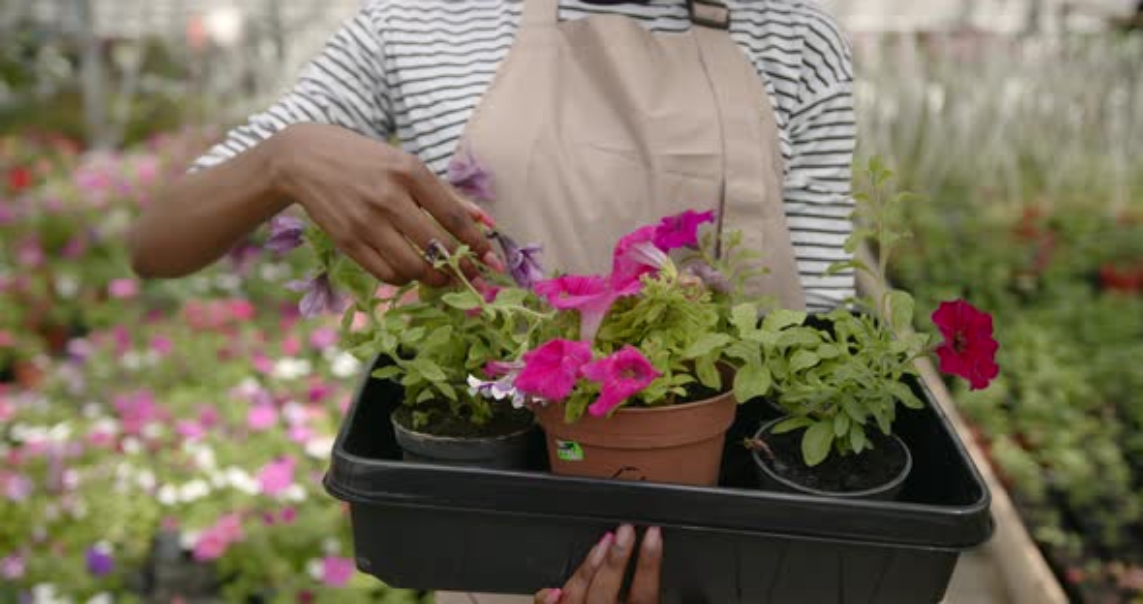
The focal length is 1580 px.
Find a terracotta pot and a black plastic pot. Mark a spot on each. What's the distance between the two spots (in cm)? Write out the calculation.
Terracotta pot: at (642, 442), depth ≈ 111.2 cm
Black plastic pot: at (806, 490), depth ≈ 110.1 cm
Gap in the image plane ≈ 11.9 cm
Depth gap = 111.2 - 110.1 = 1.1 cm
Straight-line distance = √(gap in the image plane² + depth gap²) = √(11.9² + 1.1²) = 12.0 cm
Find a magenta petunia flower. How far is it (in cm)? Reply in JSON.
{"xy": [586, 299], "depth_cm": 108.5}
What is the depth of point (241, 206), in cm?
123.3
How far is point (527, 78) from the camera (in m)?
1.349
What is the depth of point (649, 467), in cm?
112.1
